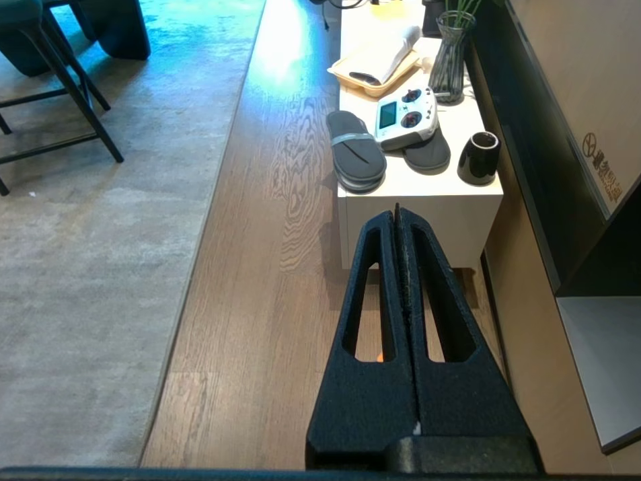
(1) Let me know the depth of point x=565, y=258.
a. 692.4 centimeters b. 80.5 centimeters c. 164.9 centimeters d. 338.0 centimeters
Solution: b
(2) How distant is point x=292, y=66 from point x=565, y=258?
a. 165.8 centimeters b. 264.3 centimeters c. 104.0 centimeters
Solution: a
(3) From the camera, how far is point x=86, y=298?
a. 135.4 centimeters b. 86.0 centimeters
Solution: a
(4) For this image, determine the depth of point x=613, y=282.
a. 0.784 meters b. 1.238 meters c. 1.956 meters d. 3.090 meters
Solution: a
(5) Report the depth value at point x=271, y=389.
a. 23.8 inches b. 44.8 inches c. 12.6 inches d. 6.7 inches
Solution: b
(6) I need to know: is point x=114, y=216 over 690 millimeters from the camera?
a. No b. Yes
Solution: b
